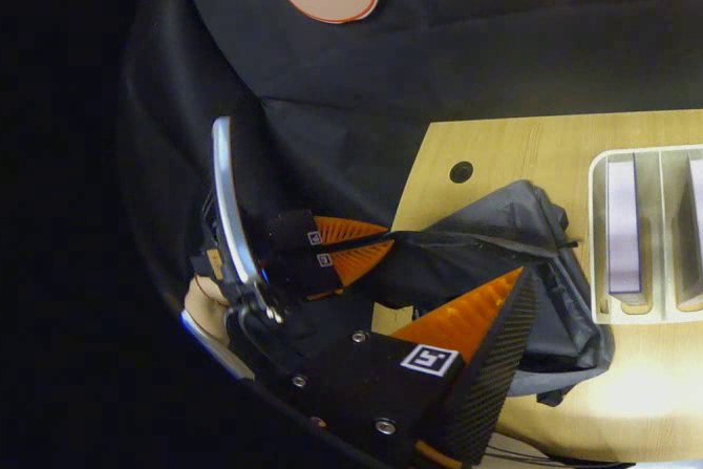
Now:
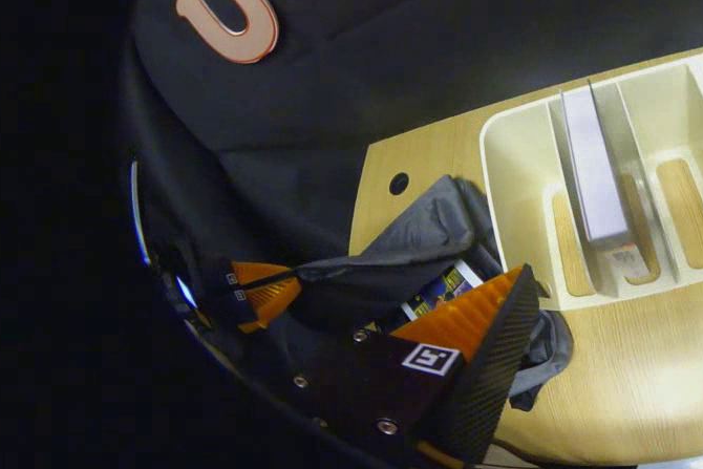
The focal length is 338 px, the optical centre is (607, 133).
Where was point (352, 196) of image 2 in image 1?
[404, 171]
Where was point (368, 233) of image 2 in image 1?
[422, 214]
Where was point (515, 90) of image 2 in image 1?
[602, 108]
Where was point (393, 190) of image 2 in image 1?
[454, 176]
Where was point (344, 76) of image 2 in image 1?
[437, 63]
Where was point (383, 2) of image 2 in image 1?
[507, 5]
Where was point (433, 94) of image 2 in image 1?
[522, 97]
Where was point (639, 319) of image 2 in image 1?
[671, 340]
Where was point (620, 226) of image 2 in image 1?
out of view
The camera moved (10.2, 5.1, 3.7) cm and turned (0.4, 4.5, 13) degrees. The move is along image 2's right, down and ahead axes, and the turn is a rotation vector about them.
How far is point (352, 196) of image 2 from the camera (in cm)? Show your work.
Match in image 1: (404, 171)
Lens distortion: too large to triangulate
Estimated depth ≈ 70.9 cm
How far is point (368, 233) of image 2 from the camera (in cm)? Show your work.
Match in image 1: (422, 214)
Lens distortion: too large to triangulate
Estimated depth ≈ 55.5 cm
